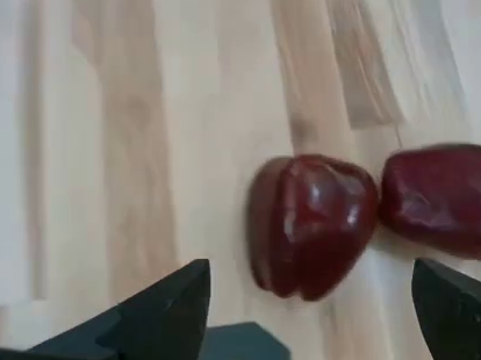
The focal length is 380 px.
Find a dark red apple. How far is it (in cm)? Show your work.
Position in the image: (313, 201)
Edge pixels: (311, 155), (311, 300)
Size in the image = 300 - 155 = 145 px
Real size ≈ 8.0 cm
Distance = focal length · real size / size in the image = 380 · 8.0 / 145 = 21.0 cm
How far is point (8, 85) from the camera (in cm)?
28.0
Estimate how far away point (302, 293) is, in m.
0.206
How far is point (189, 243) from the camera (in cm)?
25.3
